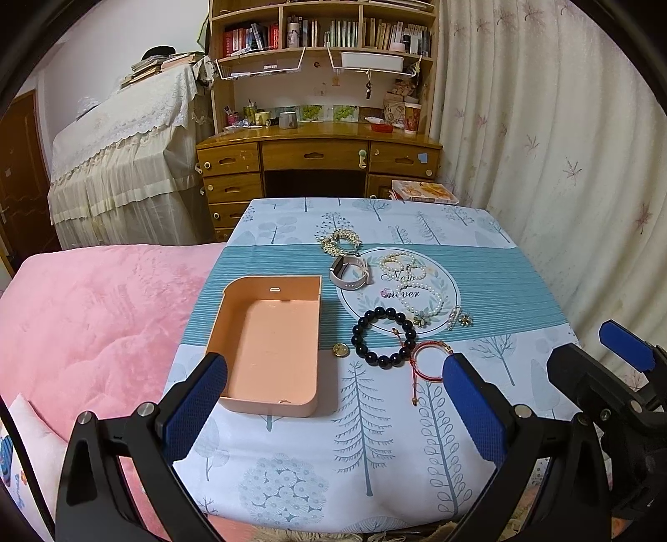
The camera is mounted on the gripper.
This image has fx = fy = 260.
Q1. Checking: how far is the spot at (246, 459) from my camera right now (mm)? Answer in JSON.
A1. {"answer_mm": 209}

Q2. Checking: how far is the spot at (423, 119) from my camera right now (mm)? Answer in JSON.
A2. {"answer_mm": 1114}

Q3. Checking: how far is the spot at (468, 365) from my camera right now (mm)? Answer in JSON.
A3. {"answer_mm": 92}

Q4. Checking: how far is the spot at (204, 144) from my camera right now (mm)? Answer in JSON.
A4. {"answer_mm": 1005}

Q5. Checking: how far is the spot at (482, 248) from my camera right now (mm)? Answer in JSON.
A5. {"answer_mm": 487}

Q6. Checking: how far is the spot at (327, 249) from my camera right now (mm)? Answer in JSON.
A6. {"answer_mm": 462}

